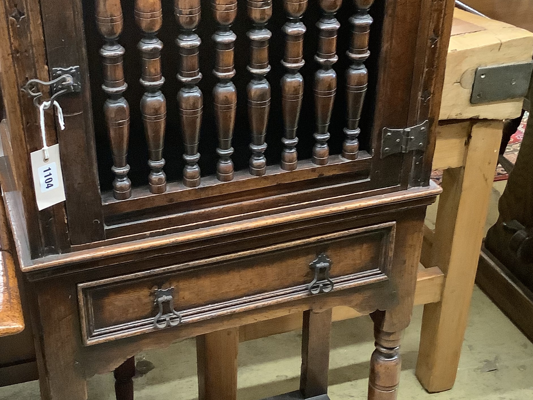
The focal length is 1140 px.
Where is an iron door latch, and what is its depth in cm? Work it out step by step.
Pixel: (54, 85)
Edges: (28, 95), (80, 75)
Apparent size = √((80 - 28)² + (95 - 75)²) = 56 px
Real size ≈ 6.2 cm
Distance from the camera = focal length · real size / apparent size = 1140 · 6.2 / 56 = 126.2 cm
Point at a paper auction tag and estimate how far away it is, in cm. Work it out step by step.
Pixel: (47, 177)
Edges: (46, 147), (50, 207)
Apparent size = √((50 - 46)² + (207 - 147)²) = 60 px
Real size ≈ 6.8 cm
Distance from the camera = focal length · real size / apparent size = 1140 · 6.8 / 60 = 129.2 cm
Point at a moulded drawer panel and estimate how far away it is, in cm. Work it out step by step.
Pixel: (232, 283)
Edges: (80, 315), (391, 247)
Apparent size = √((391 - 80)² + (315 - 247)²) = 318 px
Real size ≈ 40.8 cm
Distance from the camera = focal length · real size / apparent size = 1140 · 40.8 / 318 = 146.3 cm
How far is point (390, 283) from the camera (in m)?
1.55
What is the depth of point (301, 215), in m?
1.42
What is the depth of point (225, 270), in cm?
144.4
